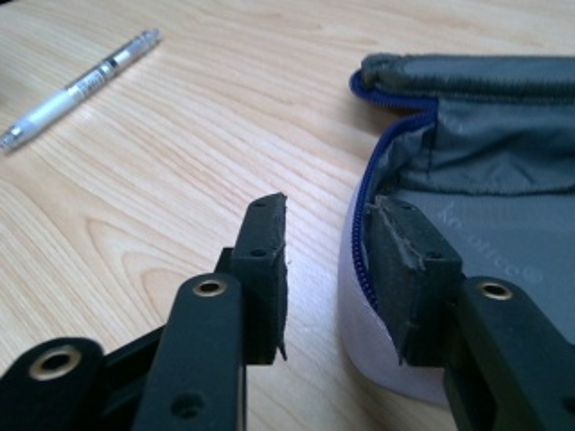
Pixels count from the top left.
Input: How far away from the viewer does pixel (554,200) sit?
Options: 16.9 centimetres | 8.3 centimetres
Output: 16.9 centimetres
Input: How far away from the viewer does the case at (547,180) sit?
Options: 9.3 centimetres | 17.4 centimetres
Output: 17.4 centimetres
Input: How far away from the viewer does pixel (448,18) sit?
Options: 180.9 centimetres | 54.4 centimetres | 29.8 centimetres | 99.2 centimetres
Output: 29.8 centimetres
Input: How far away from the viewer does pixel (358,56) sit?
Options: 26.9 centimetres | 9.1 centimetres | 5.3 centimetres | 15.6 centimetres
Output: 26.9 centimetres
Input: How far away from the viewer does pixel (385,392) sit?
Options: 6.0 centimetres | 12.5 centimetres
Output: 12.5 centimetres
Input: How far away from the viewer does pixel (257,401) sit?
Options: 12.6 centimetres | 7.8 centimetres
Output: 12.6 centimetres
